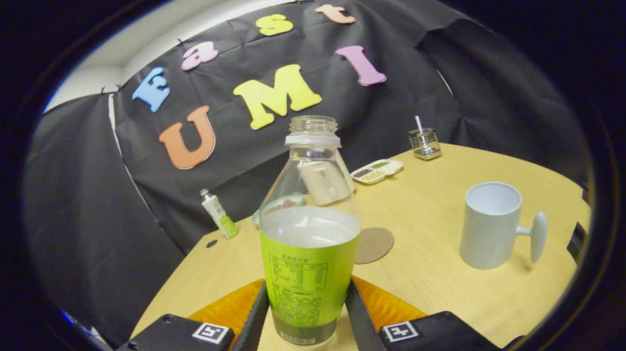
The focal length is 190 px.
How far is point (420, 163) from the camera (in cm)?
54.1
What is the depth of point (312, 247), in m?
0.08
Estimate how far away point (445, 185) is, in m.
0.35
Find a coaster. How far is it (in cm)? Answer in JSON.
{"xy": [377, 239], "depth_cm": 30.6}
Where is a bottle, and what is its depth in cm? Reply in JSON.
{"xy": [310, 230], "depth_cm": 8.3}
